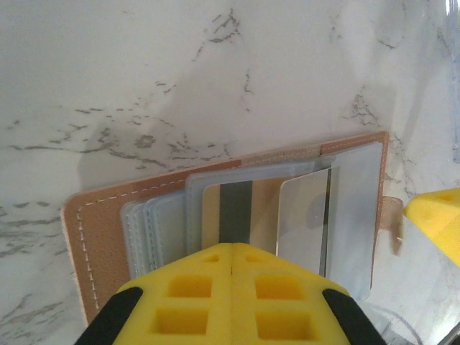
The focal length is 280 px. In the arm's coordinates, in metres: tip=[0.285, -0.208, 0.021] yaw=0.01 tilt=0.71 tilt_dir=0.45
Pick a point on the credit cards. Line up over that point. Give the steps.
Credit cards: at (233, 212)
Where the gripper would land: (211, 244)
Offset right in the picture ≈ 0.001 m
Offset up in the picture ≈ 0.017 m
Picture right, in the arm's axes = (cos(yaw), sin(yaw)) = (cos(0.01), sin(0.01)) = (1.000, 0.010)
Picture up, in the arm's axes = (-sin(yaw), cos(yaw)) = (-0.010, 1.000)
Move = offset right × picture right + offset up × picture up = 0.001 × (1.000, 0.010) + 0.017 × (-0.010, 1.000) = (0.001, 0.017) m
New position = tip + move = (0.285, -0.208) + (0.001, 0.017) = (0.286, -0.191) m
Length of the move = √(0.001² + 0.017²) = 0.017 m
Lined up already (within 0.02 m)? 0.017 < 0.02, so yes
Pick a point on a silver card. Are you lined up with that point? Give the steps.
Silver card: at (303, 208)
Where the gripper would land: (211, 244)
Offset right in the picture ≈ 0.037 m
Offset up in the picture ≈ 0.010 m
Picture right, in the arm's axes = (cos(yaw), sin(yaw)) = (cos(0.01), sin(0.01)) = (1.000, 0.010)
Picture up, in the arm's axes = (-sin(yaw), cos(yaw)) = (-0.010, 1.000)
Move = offset right × picture right + offset up × picture up = 0.037 × (1.000, 0.010) + 0.010 × (-0.010, 1.000) = (0.037, 0.010) m
New position = tip + move = (0.285, -0.208) + (0.037, 0.010) = (0.322, -0.198) m
Length of the move = √(0.037² + 0.010²) = 0.038 m
Lined up (within 0.02 m)? 0.038 ≥ 0.02, so no
